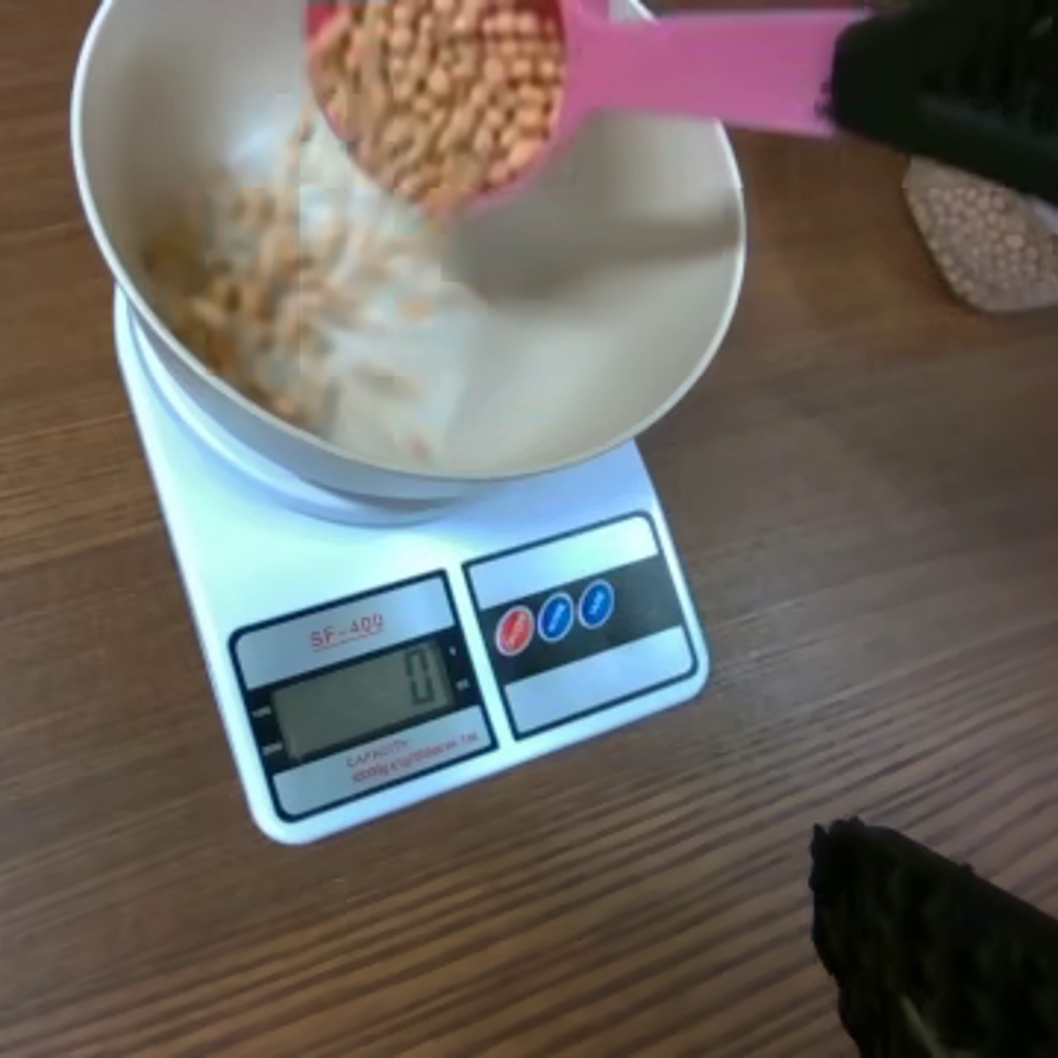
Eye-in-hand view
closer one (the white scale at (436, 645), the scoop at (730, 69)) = scoop
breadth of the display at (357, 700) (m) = 0.020
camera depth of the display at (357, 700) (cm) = 27.2
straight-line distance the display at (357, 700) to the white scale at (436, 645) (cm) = 2.9
